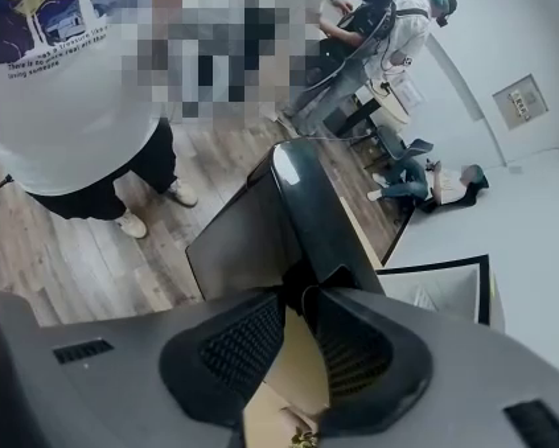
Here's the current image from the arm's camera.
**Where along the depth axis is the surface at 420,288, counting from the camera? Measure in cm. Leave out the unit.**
44.2

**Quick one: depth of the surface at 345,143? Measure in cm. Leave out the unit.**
218.1

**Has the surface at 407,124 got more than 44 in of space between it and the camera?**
yes

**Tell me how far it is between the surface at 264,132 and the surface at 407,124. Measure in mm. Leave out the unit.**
2013

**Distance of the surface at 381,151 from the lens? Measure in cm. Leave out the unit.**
250.6

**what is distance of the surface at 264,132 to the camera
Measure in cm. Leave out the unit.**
161.6

